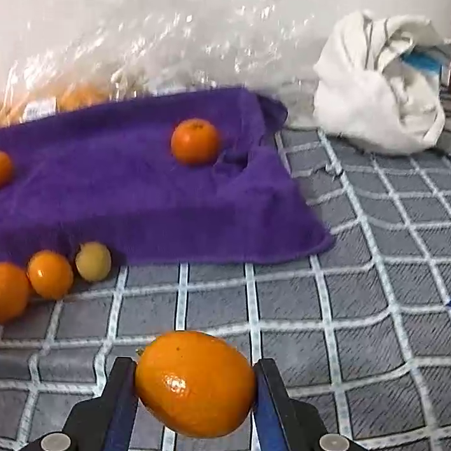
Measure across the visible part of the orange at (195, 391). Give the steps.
Real size ≈ 3.1 cm
Edge pixels: (195, 331), (195, 437)
Size in pixels = 437 - 331 = 106 px
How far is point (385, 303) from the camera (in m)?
0.210
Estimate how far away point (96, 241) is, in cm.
26.4
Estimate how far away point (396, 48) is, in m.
0.305
